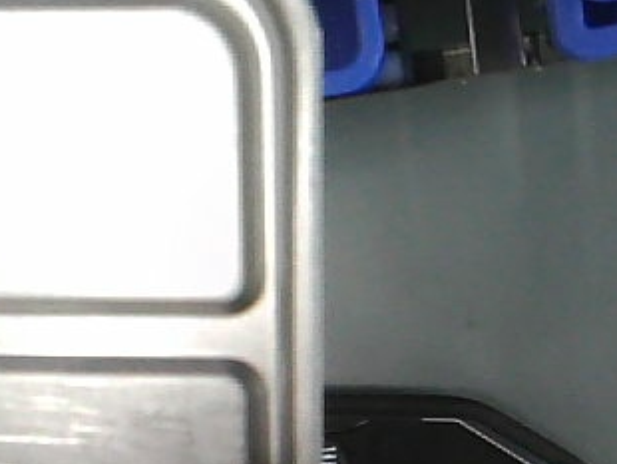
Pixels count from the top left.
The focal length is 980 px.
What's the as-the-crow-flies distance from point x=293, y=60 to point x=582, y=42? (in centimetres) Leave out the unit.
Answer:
56.7
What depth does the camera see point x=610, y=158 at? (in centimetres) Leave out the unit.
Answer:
96.8
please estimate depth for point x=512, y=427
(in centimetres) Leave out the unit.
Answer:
92.2
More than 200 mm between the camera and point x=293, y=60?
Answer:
No
